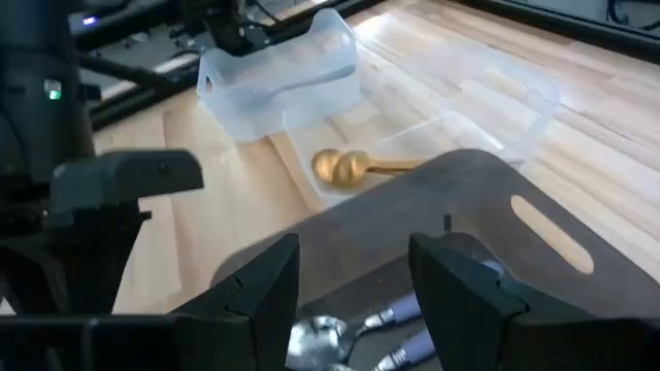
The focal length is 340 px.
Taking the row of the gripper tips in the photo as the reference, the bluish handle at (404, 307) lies below it.
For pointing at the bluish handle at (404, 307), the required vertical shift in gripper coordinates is down.
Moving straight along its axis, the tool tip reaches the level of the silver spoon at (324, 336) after 0.09m.
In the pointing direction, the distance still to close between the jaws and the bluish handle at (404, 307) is 0.09m.
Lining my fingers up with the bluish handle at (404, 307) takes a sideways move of 0.04m to the right.
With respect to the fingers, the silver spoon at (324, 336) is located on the left.
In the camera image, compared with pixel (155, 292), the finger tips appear higher.
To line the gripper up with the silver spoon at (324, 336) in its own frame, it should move 0.01m to the left and 0.12m down.
